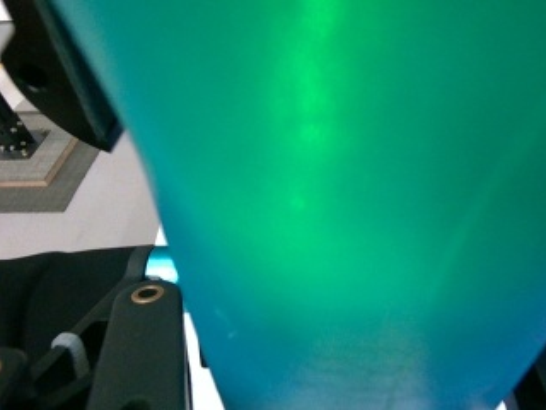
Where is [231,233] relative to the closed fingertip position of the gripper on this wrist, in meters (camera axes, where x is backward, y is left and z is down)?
(0.061, 0.019, -0.003)

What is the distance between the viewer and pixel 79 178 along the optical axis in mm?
1330

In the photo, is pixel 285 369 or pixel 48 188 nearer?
pixel 285 369

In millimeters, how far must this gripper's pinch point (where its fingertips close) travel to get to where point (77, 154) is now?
1536

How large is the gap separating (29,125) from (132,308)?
184.4 cm

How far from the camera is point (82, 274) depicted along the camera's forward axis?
0.329 meters

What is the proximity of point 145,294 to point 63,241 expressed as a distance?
120.1cm

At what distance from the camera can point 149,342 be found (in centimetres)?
6.5

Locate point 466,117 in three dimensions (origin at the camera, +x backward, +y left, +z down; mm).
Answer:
(-37, -20, -9)

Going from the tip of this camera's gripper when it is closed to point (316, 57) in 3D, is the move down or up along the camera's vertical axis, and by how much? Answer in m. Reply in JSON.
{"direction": "up", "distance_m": 0.021}

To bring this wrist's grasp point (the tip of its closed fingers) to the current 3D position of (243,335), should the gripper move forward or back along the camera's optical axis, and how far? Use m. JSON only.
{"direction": "back", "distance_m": 0.047}

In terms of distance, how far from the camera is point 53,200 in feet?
4.132

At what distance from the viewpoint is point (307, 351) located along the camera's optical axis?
0.199ft

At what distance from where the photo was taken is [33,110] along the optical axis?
5.516 ft

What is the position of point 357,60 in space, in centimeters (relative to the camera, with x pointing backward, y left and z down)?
(-3.5, -0.8, -1.4)

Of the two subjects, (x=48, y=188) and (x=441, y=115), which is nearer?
(x=441, y=115)

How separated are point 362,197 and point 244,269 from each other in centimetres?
2.1

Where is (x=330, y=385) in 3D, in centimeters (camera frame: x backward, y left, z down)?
(-6.5, -1.0, 3.2)

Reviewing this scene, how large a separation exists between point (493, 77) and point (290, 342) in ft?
0.154

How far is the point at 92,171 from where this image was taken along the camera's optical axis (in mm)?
1355

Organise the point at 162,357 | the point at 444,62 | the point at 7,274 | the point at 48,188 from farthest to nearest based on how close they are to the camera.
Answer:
the point at 48,188 > the point at 7,274 > the point at 162,357 > the point at 444,62

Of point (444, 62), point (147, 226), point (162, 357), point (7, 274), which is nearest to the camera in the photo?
point (444, 62)

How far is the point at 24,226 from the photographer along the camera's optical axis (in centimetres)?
118.7

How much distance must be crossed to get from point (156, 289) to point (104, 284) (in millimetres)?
273

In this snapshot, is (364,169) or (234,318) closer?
(364,169)

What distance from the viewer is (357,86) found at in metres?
0.036

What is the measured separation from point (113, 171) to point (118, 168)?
2.1 centimetres
